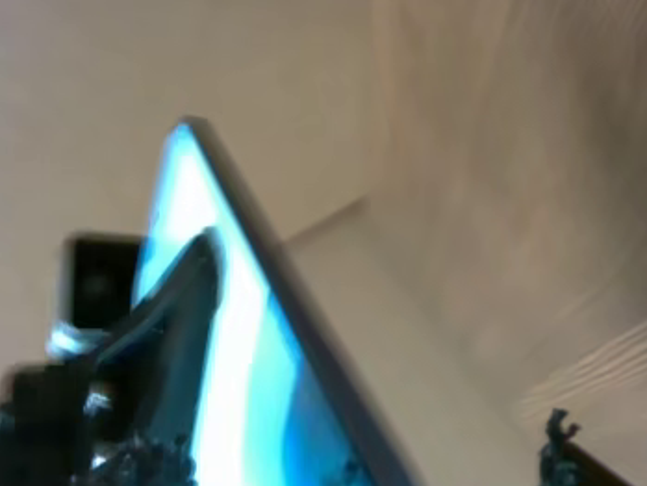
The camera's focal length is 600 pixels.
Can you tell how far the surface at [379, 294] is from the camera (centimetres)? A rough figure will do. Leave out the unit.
98
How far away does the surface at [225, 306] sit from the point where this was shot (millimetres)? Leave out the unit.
152
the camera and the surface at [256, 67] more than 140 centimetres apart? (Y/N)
N
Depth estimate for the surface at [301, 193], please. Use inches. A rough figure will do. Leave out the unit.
33
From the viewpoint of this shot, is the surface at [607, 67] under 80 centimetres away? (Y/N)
Y
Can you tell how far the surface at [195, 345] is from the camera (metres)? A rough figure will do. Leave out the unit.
0.15
